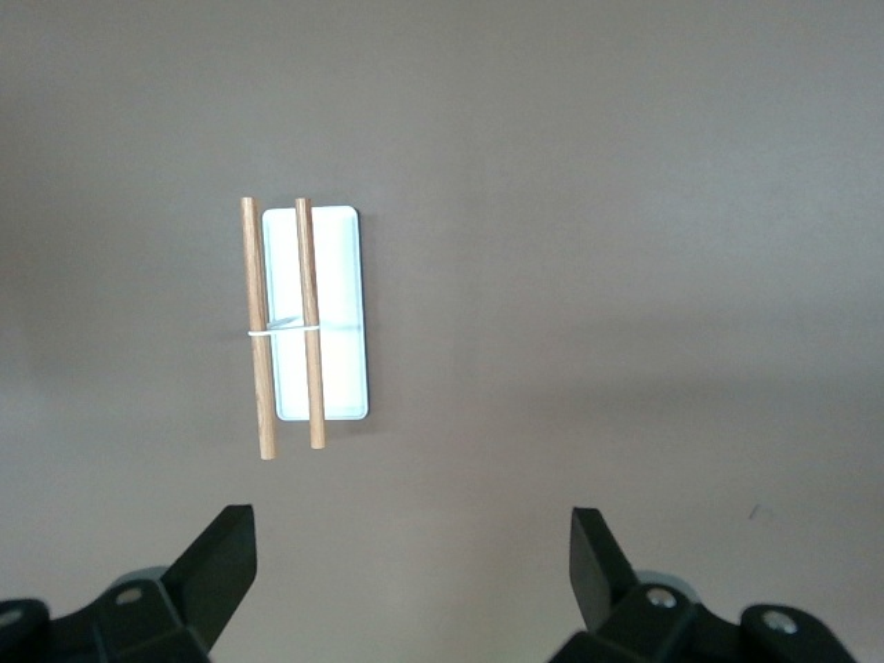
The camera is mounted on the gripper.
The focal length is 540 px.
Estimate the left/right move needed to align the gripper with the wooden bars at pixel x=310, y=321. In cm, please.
Should be 11.8cm to the left.

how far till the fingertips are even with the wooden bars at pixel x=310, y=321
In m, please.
0.344m or so.

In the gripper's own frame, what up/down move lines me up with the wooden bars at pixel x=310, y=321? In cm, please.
Go 4.8cm up.

